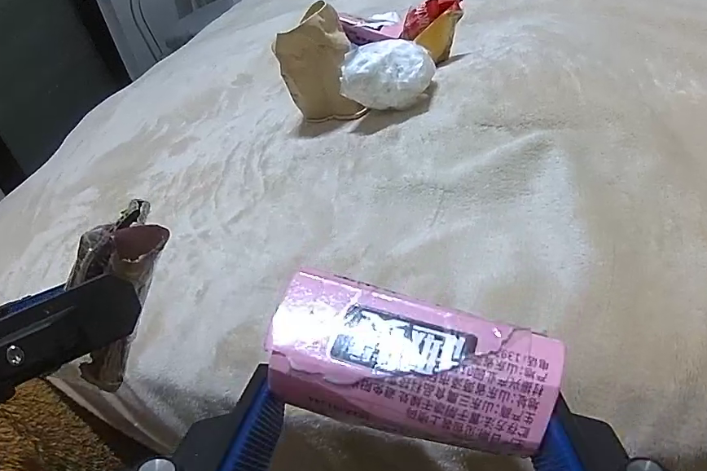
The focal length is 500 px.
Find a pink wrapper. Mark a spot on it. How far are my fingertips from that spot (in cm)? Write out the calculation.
Where the fingertips would meet: at (400, 391), depth ≈ 12.9 cm
Pink wrapper: at (364, 354), depth ≈ 10.1 cm
Forward = object depth - fingertip depth = 10.1 - 12.9 = -2.8 cm
Right of the fingertips ≈ -0.8 cm
Down from the fingertips ≈ -1.6 cm
Total distance = sqrt(forward^2 + right^2 + down^2) = sqrt((-2.8)^2 + (-0.8)^2 + (-1.6)^2) = 3.3 cm
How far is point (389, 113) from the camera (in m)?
0.345
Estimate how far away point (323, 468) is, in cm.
24.8
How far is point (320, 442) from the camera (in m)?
0.232
